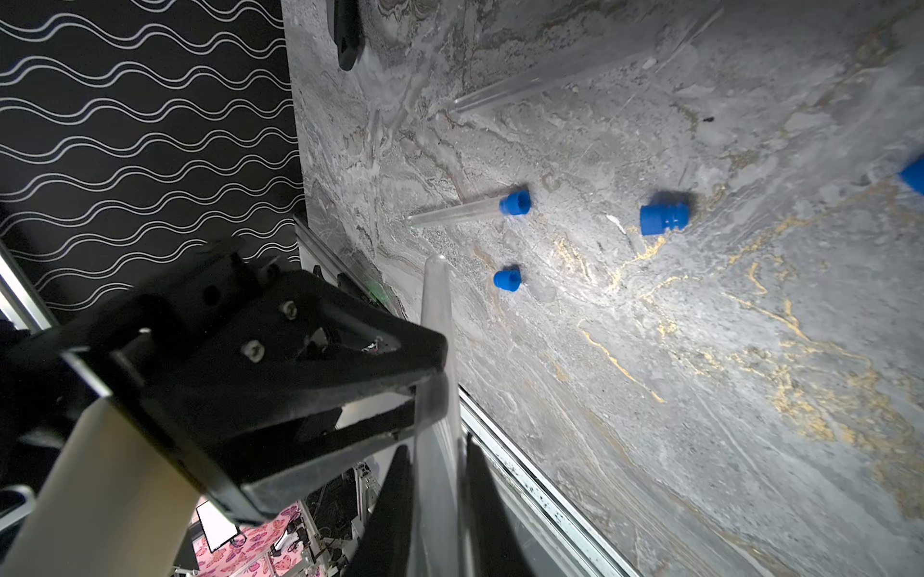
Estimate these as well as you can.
Measured directly from the gripper's fingertips, is the bright blue stopper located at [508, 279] more than 400mm away?
A: Yes B: No
Answer: B: No
If the fingertips moved straight toward the test tube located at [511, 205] and could travel 82mm, would they fall short of it?
A: No B: Yes
Answer: B: Yes
